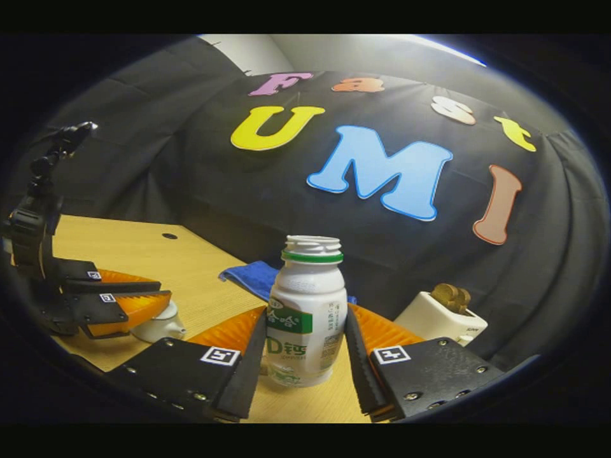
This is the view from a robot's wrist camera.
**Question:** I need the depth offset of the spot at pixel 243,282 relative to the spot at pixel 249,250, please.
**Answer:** -20.6 cm

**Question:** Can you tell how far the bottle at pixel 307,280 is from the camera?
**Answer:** 11.8 cm

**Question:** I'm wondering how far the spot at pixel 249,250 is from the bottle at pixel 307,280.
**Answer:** 56.7 cm

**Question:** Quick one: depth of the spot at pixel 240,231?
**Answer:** 67.3 cm

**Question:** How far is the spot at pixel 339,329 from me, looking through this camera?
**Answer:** 12.2 cm

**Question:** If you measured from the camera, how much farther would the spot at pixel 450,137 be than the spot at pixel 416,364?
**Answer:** 39.3 cm

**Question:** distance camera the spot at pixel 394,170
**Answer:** 50.1 cm

